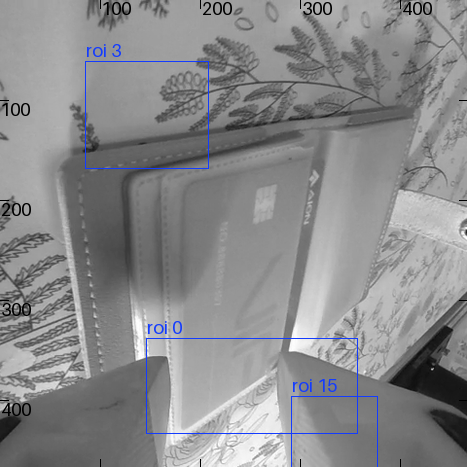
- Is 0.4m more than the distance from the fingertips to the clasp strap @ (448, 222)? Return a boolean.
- true
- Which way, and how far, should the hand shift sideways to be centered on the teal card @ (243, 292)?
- right 0.006m
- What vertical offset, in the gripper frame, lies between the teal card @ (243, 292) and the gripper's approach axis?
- up 0.005m
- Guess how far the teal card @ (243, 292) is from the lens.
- ~0.117m
